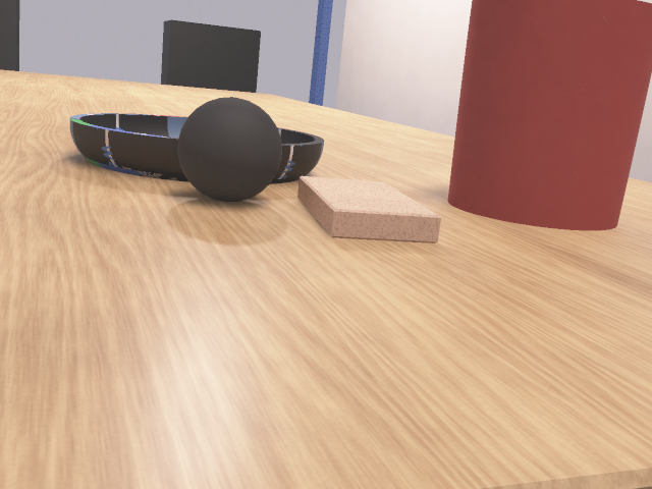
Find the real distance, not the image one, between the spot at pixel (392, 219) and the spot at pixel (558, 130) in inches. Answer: 3.9
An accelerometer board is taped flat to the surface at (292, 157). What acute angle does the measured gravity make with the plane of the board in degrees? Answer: 9
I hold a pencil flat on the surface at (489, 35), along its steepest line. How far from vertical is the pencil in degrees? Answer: 1
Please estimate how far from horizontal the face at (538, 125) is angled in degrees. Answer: 89
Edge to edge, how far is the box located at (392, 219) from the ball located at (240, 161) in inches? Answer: 0.5
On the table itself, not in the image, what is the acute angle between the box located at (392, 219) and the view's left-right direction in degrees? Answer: 79
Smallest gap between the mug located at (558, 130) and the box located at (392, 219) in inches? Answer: 1.5
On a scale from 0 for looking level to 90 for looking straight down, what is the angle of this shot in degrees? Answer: 13
